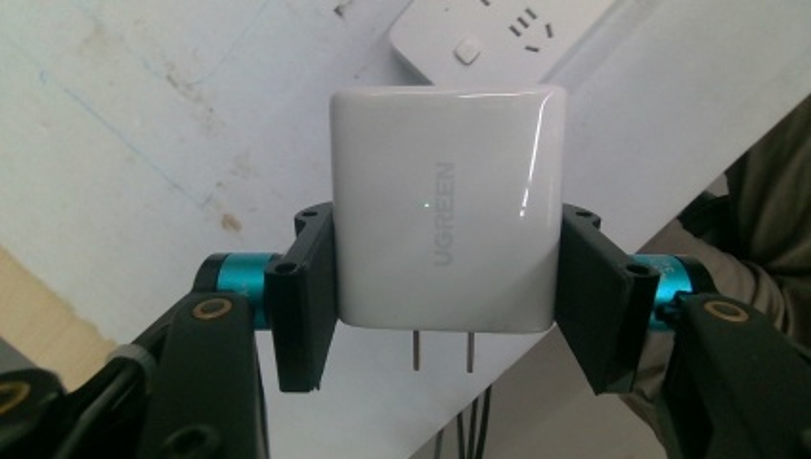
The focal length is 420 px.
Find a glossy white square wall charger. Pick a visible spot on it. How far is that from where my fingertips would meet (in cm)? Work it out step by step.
Where the fingertips would meet: pixel (441, 257), depth ≈ 11.4 cm
Glossy white square wall charger: pixel (446, 153), depth ≈ 8.6 cm
Ahead = object depth − fingertip depth = 8.6 − 11.4 = -2.8 cm
Right of the fingertips ≈ -0.1 cm
Down from the fingertips ≈ -2.3 cm
Distance = √(ahead² + right² + down²) = √((-2.8)² + (-0.1)² + (-2.3)²) = 3.6 cm
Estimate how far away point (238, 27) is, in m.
0.278
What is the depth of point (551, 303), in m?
0.095
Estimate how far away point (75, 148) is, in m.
0.299
